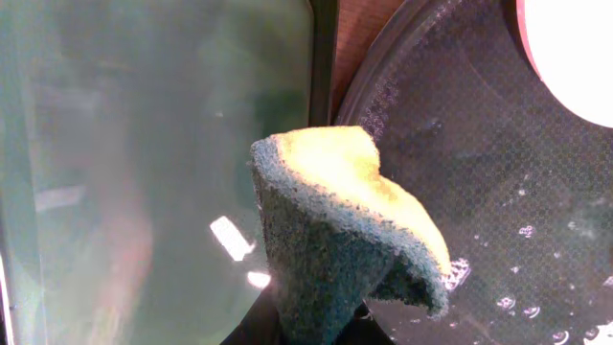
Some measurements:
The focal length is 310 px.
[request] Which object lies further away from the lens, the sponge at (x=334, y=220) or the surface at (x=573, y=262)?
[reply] The surface at (x=573, y=262)
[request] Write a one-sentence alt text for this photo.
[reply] A close-up from above of a yellow and dark green sponge between a greyish-green glossy surface and a dark, dotted round one.
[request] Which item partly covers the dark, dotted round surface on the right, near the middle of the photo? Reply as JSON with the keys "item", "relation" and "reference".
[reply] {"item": "sponge", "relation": "in front of", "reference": "dark dotted round surface"}
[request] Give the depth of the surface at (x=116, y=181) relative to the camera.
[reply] 6.8 inches
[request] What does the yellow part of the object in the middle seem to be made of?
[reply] Soft foam
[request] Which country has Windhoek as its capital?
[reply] Namibia
